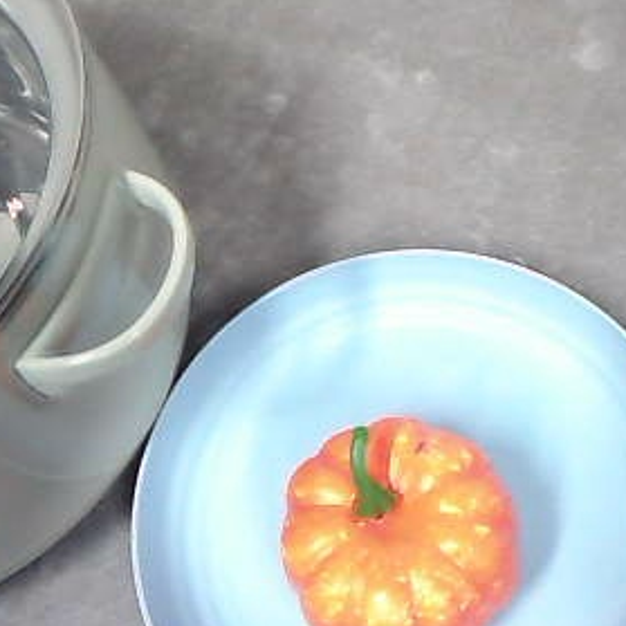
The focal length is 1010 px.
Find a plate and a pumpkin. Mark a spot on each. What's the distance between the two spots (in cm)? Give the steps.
Plate: pixel (521, 342), depth ≈ 38.9 cm
Pumpkin: pixel (398, 539), depth ≈ 31.5 cm
Difference across the image ≈ 7.9 cm
Depth difference = 38.9 - 31.5 = 7.4 cm
Straight-line distance = √(difference across the image² + depth difference²) = √(7.9² + 7.4²) = 10.8 cm
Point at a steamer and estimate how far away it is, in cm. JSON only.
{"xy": [84, 366], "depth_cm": 28.8}
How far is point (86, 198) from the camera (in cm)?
30.4
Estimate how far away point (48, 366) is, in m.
0.288
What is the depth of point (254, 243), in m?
0.437
